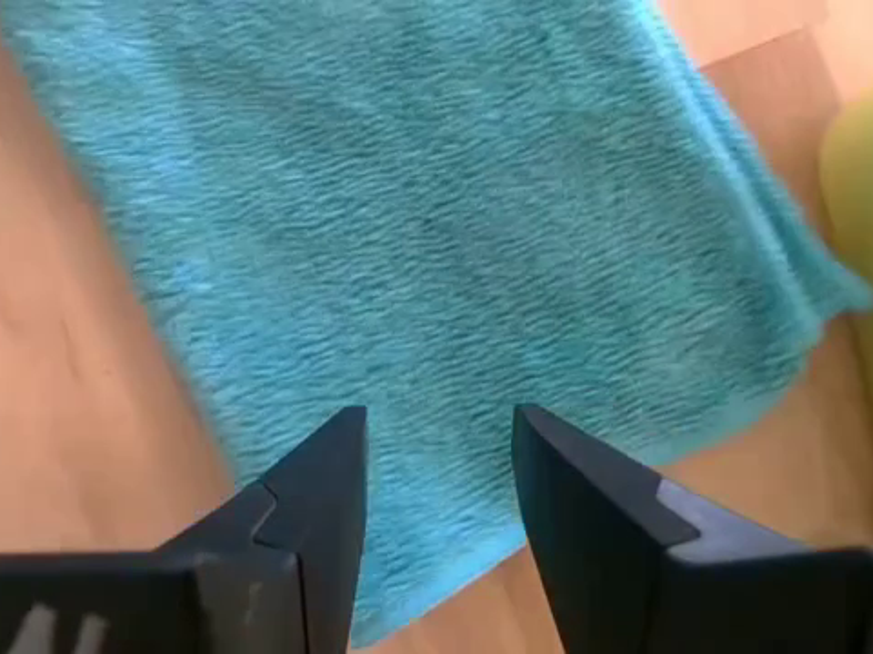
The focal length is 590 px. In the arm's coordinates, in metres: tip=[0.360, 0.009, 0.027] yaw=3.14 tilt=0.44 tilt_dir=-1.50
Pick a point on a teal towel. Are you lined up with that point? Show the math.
Teal towel: at (450, 211)
Going straight down, the gripper lands at: (428, 416)
Error right in the picture: about 0.005 m
Error up in the picture: about 0.051 m
Picture right, in the arm's axes = (cos(yaw), sin(yaw)) = (cos(3.14), sin(3.14)) = (-1.000, 0.002)
Picture up, in the arm's axes = (-sin(yaw), cos(yaw)) = (-0.002, -1.000)
Move = error right * picture right + error up * picture up = 0.005 * (-1.000, 0.002) + 0.051 * (-0.002, -1.000) = (-0.005, -0.051) m
Goal = tip + move = (0.360, 0.009) + (-0.005, -0.051) = (0.355, -0.042) m
Distance to move = sqrt((-0.005)^2 + (-0.051)^2) = 0.051 m
Lined up (within 0.02 m)? 0.051 >= 0.02, so no
